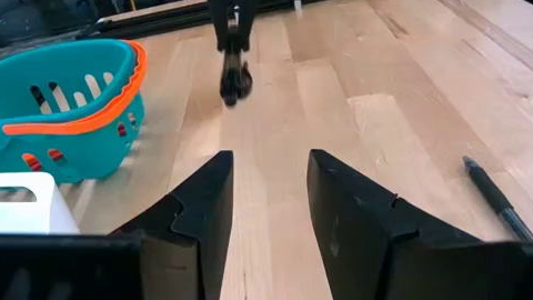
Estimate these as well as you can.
What two moves in the plane normal to the approach direction would put the TCP in line with the black rubber grip?
Right: 173 mm and down: 97 mm.
Looking at the gripper, is the basket located at x=34, y=105 off to its left or its right?
Left.
Ignoring left-right and up-down, how far ahead of the fingers along the approach axis is the black rubber grip?
~117 mm.
Would moving the gripper 700 mm in its pointing direction leave it still before the basket located at x=34, y=105? True or false?
False.
